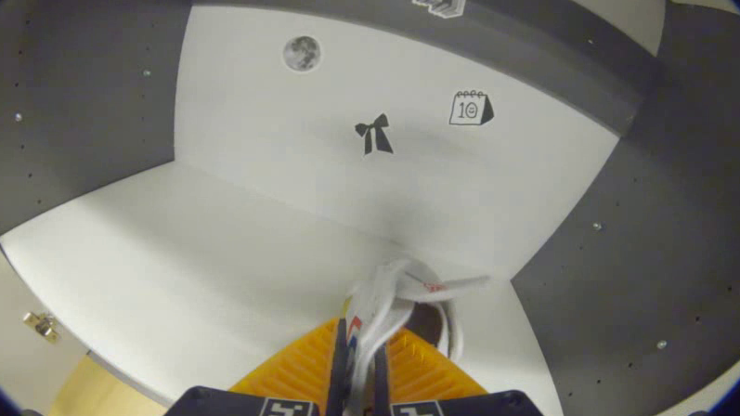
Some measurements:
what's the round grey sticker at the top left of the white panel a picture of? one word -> moon
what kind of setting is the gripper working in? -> it's inside a white cubby or cabinet-like space with dark grey sides.
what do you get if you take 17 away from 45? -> 45 minus 17 is 28.
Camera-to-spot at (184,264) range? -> 207 millimetres
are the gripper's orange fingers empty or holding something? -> holding something
